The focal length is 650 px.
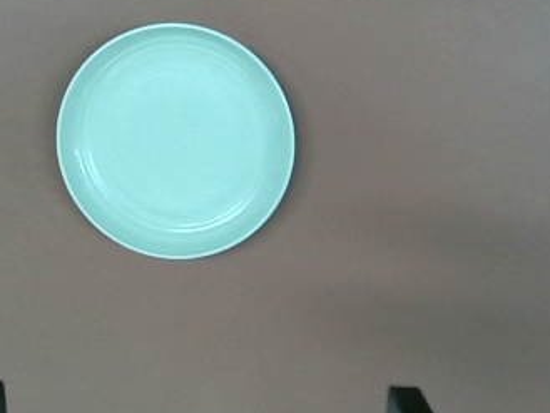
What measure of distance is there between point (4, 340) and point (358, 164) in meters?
0.367

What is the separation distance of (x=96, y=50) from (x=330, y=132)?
0.680ft

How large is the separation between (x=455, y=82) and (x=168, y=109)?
24.5 centimetres

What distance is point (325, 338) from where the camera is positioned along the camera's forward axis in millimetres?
609

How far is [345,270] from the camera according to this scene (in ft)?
1.941

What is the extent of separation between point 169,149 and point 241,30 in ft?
0.388

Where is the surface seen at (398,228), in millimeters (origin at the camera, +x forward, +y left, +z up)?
(582, -109, -19)

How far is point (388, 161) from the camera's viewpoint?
22.30 inches

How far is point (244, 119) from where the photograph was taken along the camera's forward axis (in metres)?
0.547

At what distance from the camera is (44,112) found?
0.549 m

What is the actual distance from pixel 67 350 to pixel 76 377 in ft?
0.093

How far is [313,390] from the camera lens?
0.622 m

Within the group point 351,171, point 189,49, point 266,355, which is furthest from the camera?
point 266,355

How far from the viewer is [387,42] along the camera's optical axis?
0.540 m

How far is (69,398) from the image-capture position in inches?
24.45

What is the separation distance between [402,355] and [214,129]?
0.272 metres

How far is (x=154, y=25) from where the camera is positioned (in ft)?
1.658

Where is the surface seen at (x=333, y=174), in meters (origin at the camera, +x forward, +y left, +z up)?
(0.568, -0.051, 0.028)

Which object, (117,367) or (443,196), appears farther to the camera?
(117,367)

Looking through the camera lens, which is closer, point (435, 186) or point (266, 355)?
point (435, 186)

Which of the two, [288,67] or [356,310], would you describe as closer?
[288,67]

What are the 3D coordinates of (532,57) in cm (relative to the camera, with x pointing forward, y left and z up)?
(54.5, -21.6, 12.6)

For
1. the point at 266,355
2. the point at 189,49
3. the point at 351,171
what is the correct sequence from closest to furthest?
the point at 189,49 < the point at 351,171 < the point at 266,355
